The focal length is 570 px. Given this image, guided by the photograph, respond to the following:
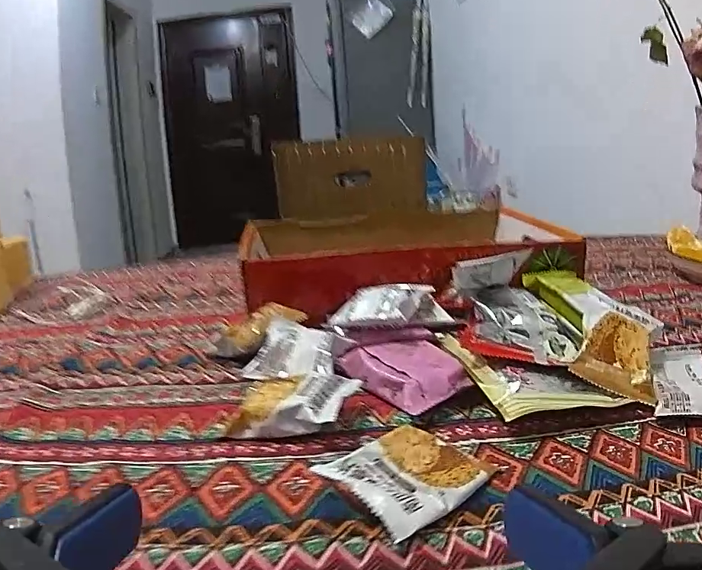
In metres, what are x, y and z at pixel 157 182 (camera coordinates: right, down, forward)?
(-1.626, -0.895, 4.609)

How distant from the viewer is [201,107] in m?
4.800

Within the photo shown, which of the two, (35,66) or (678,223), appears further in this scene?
(35,66)

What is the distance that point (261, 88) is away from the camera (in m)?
4.827

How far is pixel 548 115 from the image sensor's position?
69.63 inches

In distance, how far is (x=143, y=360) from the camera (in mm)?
467

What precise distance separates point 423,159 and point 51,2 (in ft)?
7.599

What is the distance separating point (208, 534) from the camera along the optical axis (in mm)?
243

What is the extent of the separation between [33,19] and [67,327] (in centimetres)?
274.8

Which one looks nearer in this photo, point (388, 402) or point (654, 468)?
point (654, 468)

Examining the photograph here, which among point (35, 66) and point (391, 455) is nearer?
point (391, 455)

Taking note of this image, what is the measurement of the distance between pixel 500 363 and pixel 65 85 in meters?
3.018

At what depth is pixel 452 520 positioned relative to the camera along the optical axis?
246 mm

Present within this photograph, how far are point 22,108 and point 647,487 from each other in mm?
3154

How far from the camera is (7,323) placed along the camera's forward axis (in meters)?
0.600

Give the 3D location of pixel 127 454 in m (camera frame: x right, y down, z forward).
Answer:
(-0.135, 0.100, 0.315)

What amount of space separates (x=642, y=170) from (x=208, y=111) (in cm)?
425.4

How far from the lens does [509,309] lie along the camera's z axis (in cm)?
40.0

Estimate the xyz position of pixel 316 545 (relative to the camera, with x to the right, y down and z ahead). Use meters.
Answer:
(-0.015, 0.115, 0.233)

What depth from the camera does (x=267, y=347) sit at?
1.277 ft

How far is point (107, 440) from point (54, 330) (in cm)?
29.5

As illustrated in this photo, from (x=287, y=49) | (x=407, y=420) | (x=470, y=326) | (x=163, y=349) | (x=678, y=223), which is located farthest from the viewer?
(x=287, y=49)

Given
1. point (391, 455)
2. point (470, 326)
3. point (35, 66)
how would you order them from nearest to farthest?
point (391, 455) → point (470, 326) → point (35, 66)
